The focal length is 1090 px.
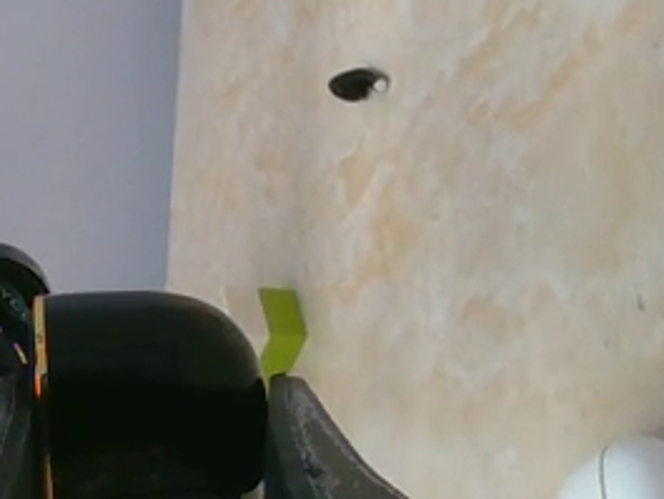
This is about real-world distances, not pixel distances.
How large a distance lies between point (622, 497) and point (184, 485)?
0.573ft

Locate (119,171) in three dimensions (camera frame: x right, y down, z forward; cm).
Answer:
(-16.9, -6.1, 84.0)

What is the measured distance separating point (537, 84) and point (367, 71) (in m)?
0.13

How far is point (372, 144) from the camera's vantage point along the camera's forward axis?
484 millimetres

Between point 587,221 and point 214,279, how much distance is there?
374 mm

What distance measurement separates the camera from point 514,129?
0.38 metres

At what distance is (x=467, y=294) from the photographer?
0.40 m

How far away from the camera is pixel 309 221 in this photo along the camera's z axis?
21.53 inches

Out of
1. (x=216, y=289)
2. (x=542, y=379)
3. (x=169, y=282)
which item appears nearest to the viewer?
(x=542, y=379)

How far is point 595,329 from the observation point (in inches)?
13.09

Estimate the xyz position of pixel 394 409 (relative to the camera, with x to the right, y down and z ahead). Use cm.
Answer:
(2.4, 6.5, 44.7)

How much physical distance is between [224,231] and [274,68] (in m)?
0.12

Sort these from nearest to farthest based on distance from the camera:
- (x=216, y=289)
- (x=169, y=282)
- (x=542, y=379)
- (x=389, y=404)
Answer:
(x=542, y=379) → (x=389, y=404) → (x=216, y=289) → (x=169, y=282)

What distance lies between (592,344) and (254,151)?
0.33m

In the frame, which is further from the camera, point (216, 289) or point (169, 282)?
point (169, 282)

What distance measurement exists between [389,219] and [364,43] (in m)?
0.09

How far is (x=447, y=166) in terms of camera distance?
0.42 m

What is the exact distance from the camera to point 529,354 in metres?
0.36

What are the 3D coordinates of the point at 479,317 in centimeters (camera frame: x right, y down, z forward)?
(5.0, 2.4, 39.1)

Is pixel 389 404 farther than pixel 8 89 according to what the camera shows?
No

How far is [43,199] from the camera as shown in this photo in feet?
2.67

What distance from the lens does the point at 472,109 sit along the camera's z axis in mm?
408
